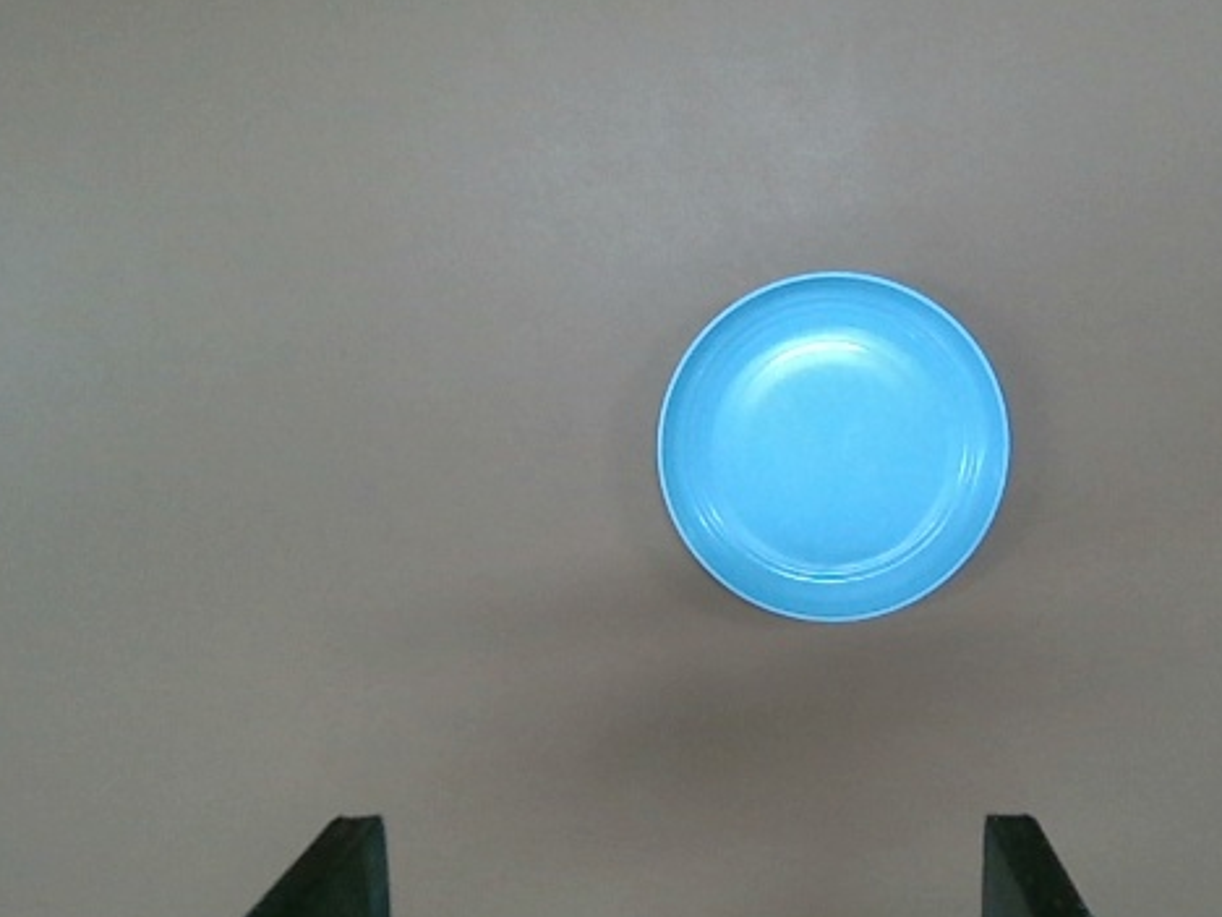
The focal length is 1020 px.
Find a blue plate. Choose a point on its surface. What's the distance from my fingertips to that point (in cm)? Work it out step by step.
Where the fingertips would meet: at (688, 838), depth ≈ 16.4 cm
Blue plate: at (834, 437), depth ≈ 58.5 cm
Forward = object depth - fingertip depth = 58.5 - 16.4 = 42.1 cm
Right of the fingertips ≈ 5.8 cm
Down from the fingertips ≈ -7.3 cm
Straight-line distance = sqrt(forward^2 + right^2 + down^2) = sqrt(42.1^2 + 5.8^2 + (-7.3)^2) = 43.1 cm
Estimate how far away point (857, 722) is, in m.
0.611
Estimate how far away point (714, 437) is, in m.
0.582
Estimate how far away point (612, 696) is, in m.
0.609
